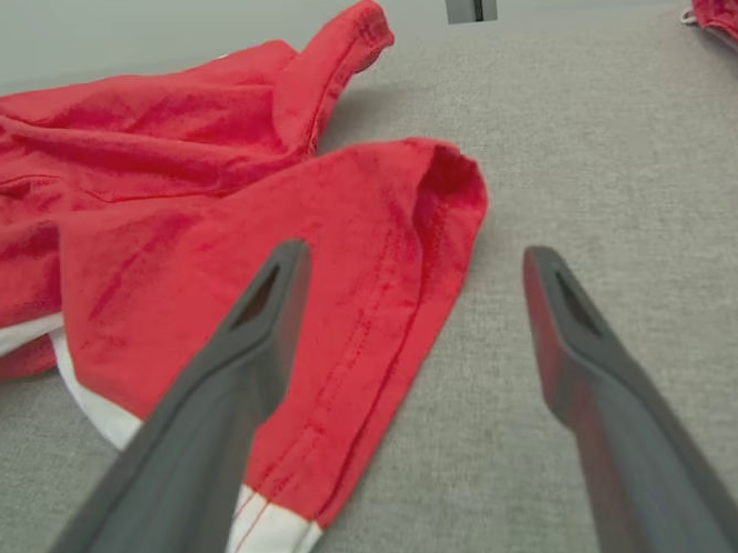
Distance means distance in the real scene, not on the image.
The distance from the spot at pixel column 121, row 485 to the spot at pixel column 207, row 544 is 0.5 inches.
The distance between the lens and the spot at pixel column 460, row 329 is 7.0 inches.
The range from the camera to the spot at pixel column 541, row 267 is 3.7 inches.
